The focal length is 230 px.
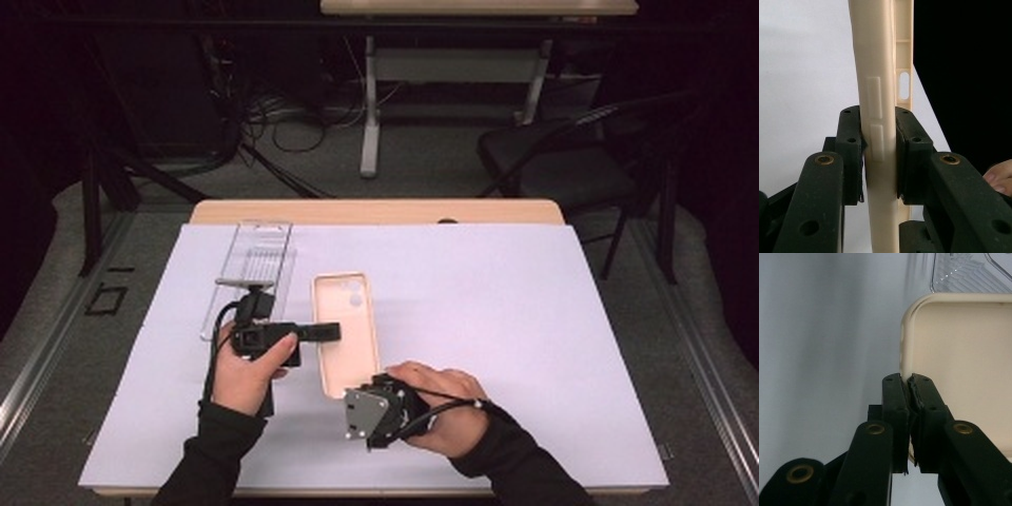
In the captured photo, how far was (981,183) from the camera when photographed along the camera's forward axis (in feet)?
0.215

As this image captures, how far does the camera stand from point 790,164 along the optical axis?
0.203m

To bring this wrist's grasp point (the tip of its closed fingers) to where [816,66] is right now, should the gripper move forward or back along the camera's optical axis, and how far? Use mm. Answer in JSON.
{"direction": "forward", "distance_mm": 162}

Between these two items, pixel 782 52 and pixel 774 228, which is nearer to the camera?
pixel 774 228

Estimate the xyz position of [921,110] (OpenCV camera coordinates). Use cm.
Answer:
(7.7, -3.5, 50.6)

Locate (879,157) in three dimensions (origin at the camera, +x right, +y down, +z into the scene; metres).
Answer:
(-0.002, 0.012, 0.086)

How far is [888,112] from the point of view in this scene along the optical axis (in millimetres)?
82

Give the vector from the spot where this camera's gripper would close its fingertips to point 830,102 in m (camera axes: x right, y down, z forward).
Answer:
(-0.065, -0.031, 0.163)

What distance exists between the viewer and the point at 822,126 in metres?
0.253

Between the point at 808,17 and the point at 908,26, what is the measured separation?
217 mm

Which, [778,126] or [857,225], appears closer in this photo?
[778,126]

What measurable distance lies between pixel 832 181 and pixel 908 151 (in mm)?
30

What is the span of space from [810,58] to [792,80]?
1.89 inches

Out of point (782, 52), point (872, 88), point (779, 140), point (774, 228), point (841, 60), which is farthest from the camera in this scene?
point (841, 60)

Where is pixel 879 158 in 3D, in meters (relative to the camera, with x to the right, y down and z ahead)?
(-0.002, 0.012, 0.086)

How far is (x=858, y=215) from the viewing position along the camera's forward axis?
0.838 ft

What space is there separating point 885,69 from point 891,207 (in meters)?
0.054

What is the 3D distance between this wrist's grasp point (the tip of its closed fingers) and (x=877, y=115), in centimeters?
3.0

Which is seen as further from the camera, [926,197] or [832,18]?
[832,18]

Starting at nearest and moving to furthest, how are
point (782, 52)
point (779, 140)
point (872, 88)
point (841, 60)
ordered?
1. point (872, 88)
2. point (779, 140)
3. point (782, 52)
4. point (841, 60)

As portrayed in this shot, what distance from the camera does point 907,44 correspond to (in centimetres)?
13.4

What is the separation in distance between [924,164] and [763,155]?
0.156m

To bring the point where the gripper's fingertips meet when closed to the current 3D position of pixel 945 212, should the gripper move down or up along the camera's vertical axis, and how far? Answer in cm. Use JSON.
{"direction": "down", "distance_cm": 2.4}

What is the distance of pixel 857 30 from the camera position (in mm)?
73

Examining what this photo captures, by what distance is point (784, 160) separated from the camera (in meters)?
0.200

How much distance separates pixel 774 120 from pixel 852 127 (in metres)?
0.143

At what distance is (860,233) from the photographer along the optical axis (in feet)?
0.818
